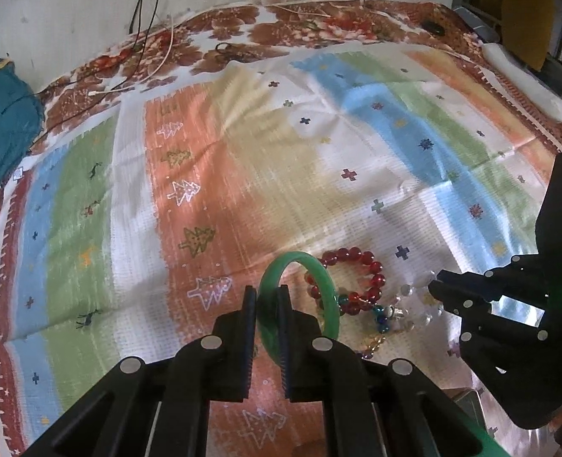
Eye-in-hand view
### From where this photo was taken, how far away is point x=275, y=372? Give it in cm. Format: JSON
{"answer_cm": 20.0}

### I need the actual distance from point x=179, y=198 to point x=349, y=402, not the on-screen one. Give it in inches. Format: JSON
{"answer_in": 11.4}

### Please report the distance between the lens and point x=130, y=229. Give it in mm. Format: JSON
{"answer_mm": 271}

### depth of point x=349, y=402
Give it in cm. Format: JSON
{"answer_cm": 5.3}

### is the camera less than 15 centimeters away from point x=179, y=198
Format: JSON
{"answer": false}

